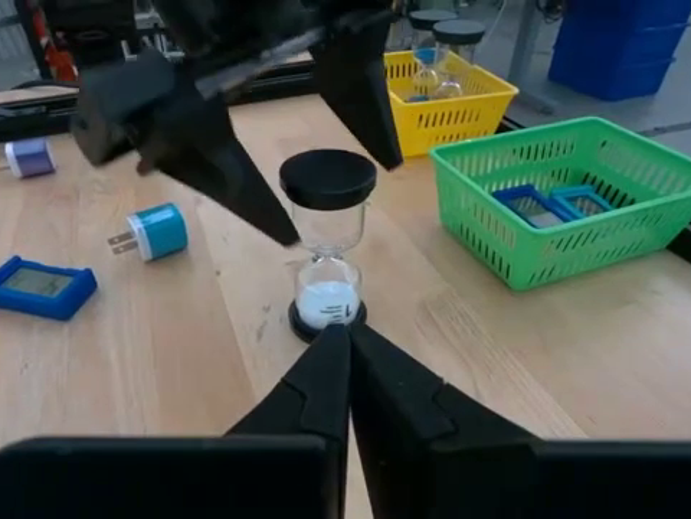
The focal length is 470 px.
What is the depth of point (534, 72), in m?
2.946
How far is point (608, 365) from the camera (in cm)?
24.7
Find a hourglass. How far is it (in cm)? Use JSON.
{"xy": [328, 247], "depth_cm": 23.1}
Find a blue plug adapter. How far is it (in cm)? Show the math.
Position in the image: (156, 229)
Opposite edges: (113, 246), (184, 223)
Size in the image = sqrt((184 - 113)^2 + (246 - 223)^2) = 75 px
Actual size: about 5.4 cm
Distance from the camera = focal length * actual size / size in the image = 470 * 5.4 / 75 = 33.8 cm
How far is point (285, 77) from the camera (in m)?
0.579
